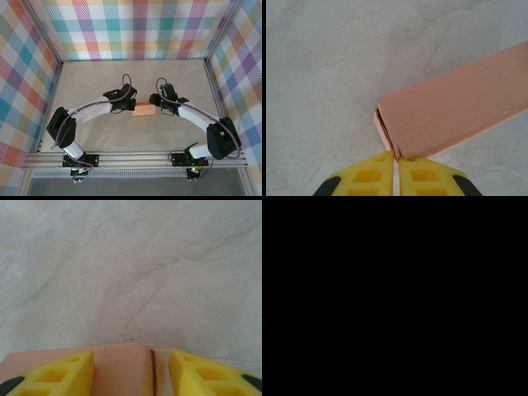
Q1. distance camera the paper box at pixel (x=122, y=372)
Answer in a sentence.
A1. From the viewpoint of this photo, the paper box at pixel (x=122, y=372) is 8.9 centimetres away.

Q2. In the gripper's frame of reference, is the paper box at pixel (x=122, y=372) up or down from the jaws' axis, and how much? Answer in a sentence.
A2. Relative to where the jaws point in the wrist view, the paper box at pixel (x=122, y=372) is 0.4 centimetres down.

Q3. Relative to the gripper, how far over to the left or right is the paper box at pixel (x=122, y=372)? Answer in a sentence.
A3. Seen from the wrist camera, the paper box at pixel (x=122, y=372) is offset from the fingertips by 0.5 centimetres to the left.

